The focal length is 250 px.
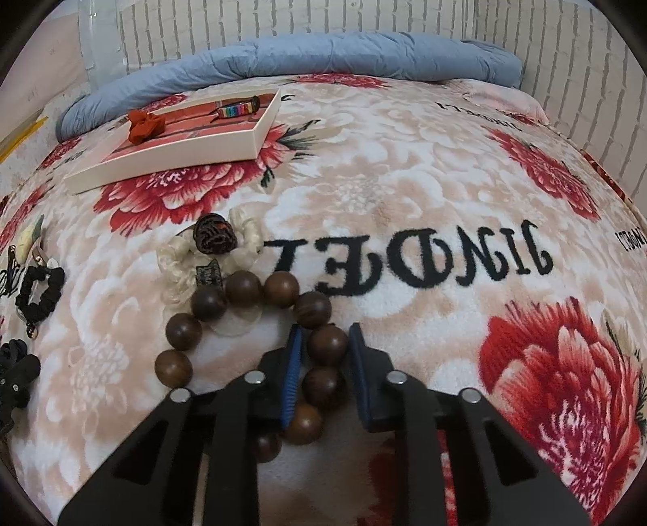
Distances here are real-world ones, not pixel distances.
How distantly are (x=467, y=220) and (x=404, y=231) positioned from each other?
0.062 metres

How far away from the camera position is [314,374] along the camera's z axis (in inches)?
3.87

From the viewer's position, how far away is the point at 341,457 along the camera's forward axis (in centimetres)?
8.1

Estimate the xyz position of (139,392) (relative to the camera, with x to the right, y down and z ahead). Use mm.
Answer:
(-96, 66, 90)

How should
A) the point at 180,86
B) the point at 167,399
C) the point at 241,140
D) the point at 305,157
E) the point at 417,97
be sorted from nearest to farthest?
1. the point at 167,399
2. the point at 241,140
3. the point at 305,157
4. the point at 417,97
5. the point at 180,86

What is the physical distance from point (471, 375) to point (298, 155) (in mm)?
248

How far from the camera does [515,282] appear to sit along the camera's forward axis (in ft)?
0.450

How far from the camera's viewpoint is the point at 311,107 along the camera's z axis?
1.194ft

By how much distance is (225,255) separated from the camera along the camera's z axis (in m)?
0.133

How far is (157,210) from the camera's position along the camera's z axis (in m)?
0.192

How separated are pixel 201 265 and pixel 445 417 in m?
0.138

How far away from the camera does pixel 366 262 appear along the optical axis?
0.505 ft

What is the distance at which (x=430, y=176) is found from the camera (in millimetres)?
216

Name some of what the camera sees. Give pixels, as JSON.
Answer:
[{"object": "dark brown wooden bead bracelet", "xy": [259, 323]}]

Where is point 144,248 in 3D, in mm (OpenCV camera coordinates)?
(-145, -14, 163)

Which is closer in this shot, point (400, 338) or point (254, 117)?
point (400, 338)

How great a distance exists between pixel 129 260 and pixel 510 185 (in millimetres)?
396

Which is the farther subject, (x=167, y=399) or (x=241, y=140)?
(x=241, y=140)
